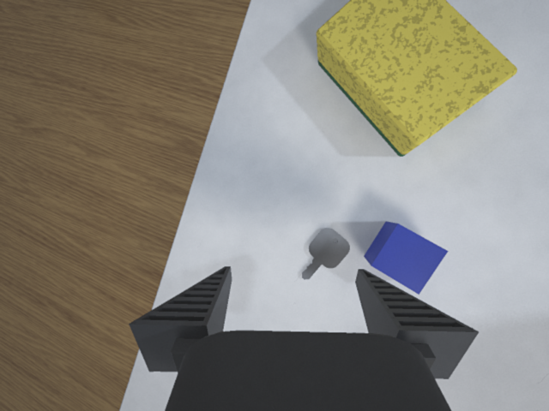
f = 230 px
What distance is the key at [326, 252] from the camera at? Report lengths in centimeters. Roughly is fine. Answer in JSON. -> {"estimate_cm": 19}
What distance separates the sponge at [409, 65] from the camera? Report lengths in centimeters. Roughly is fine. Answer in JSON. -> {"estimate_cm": 15}
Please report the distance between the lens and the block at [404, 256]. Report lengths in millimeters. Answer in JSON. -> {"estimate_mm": 151}
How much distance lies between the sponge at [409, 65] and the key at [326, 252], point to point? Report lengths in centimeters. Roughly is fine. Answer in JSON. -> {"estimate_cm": 14}
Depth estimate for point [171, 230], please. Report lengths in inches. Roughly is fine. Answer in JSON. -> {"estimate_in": 41}
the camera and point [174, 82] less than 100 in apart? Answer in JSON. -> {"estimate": true}
